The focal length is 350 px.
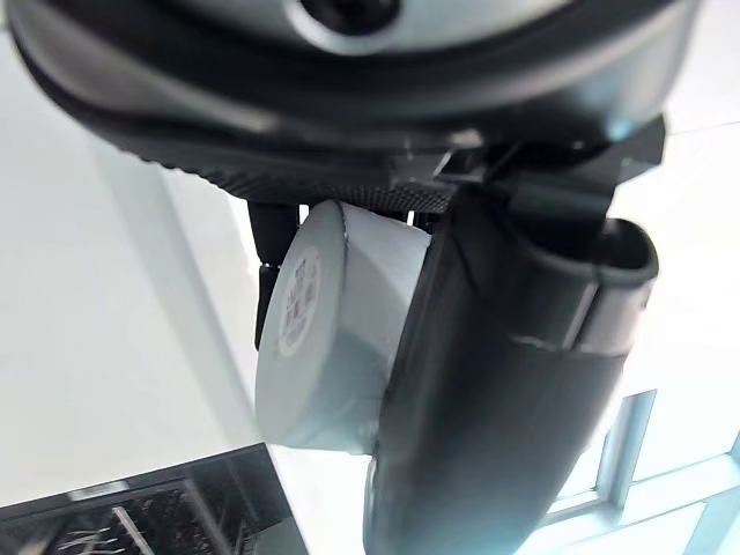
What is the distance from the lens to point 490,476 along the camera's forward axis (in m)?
0.062

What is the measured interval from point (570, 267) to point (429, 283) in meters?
0.023

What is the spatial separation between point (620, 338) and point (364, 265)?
0.055 m

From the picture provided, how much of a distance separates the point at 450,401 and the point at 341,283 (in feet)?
0.126

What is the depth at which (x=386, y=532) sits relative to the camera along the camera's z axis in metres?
0.075

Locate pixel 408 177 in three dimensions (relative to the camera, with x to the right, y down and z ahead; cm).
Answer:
(0.4, -1.9, 5.8)

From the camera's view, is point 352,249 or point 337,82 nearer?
point 337,82

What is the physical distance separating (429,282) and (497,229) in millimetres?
17

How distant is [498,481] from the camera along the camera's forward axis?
2.46 inches

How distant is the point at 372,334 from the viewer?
3.20 inches

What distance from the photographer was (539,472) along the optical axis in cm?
6.1

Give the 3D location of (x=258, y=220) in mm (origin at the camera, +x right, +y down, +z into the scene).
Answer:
(-50, -27, 136)

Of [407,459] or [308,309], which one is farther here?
[308,309]

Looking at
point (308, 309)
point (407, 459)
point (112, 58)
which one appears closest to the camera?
point (112, 58)

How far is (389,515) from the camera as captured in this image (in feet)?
0.242

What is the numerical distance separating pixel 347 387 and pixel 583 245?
2.26 inches

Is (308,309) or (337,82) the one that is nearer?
(337,82)

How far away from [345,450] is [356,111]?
0.255ft

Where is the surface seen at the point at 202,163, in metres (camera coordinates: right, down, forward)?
(-0.031, -0.021, 0.058)

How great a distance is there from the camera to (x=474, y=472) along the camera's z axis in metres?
0.062

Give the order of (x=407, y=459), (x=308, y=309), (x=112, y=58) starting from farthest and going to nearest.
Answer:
(x=308, y=309)
(x=407, y=459)
(x=112, y=58)

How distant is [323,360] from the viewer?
7.9cm

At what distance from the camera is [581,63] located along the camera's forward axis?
39mm
